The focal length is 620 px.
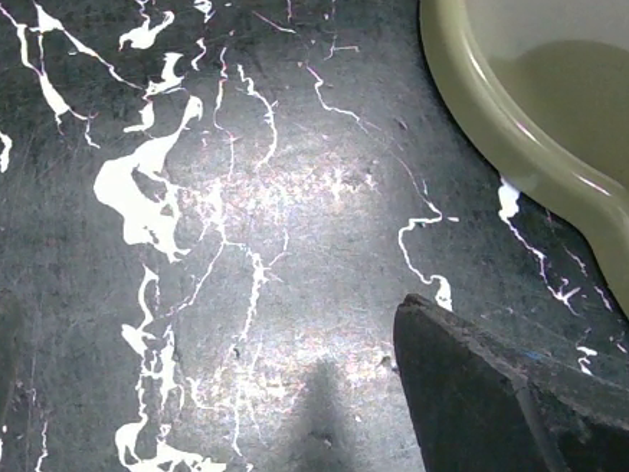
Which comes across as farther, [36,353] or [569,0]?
[569,0]

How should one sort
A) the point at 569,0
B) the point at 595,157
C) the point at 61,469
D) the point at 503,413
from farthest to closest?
1. the point at 569,0
2. the point at 595,157
3. the point at 61,469
4. the point at 503,413

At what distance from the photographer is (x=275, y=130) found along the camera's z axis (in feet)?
0.69

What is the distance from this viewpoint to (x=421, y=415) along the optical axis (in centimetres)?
13.9

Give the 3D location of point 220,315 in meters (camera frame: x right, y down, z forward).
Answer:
(-0.028, 0.024, 0.185)

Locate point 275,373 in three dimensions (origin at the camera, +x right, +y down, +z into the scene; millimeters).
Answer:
(-12, 40, 182)

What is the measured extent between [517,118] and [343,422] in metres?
0.11

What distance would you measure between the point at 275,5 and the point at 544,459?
0.618 ft

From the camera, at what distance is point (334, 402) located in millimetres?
183

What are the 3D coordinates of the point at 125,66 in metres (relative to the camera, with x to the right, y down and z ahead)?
(-0.065, -0.059, 0.208)

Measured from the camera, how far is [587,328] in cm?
20.9

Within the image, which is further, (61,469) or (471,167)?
(471,167)

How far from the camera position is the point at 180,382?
0.576 feet

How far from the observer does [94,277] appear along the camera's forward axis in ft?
0.59

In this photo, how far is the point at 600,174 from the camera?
21.6cm

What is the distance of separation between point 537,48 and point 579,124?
0.03 meters

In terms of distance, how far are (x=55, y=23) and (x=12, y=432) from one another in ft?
0.46

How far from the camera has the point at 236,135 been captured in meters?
0.21

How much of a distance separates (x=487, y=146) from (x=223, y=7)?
10.5 cm

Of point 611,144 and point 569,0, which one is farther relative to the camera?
point 569,0

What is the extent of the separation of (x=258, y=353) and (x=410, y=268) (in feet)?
0.18

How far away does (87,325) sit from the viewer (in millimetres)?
175

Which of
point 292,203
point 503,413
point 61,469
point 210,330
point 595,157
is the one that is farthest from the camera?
point 595,157
